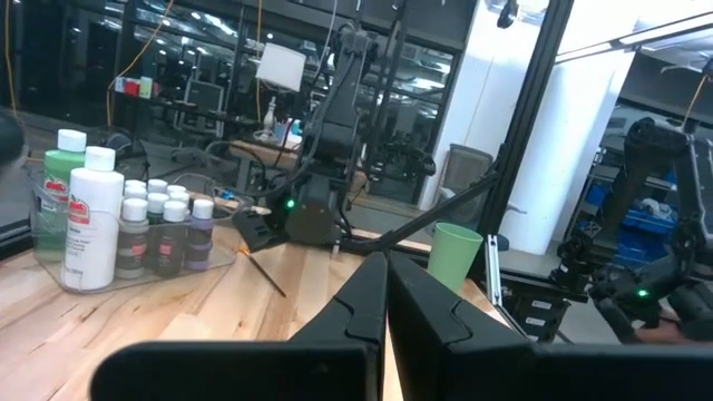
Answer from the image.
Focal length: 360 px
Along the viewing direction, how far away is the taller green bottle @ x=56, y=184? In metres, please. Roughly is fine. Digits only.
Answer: 0.4
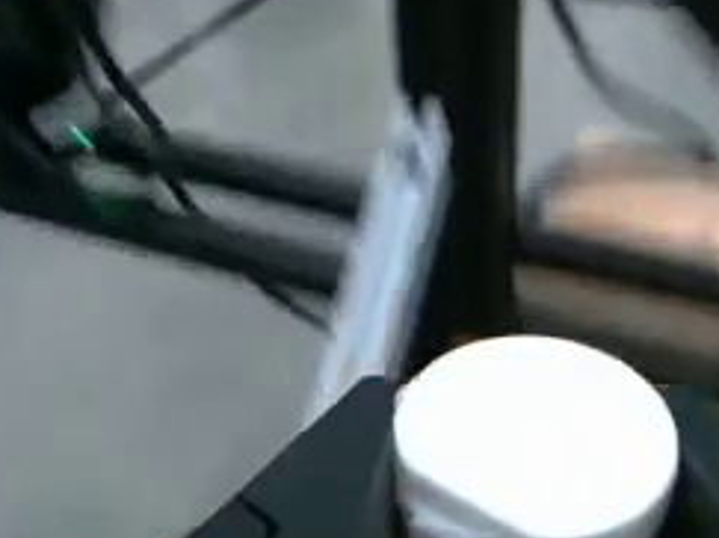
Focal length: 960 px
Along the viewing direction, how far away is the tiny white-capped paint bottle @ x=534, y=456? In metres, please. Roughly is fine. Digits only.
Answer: 0.1
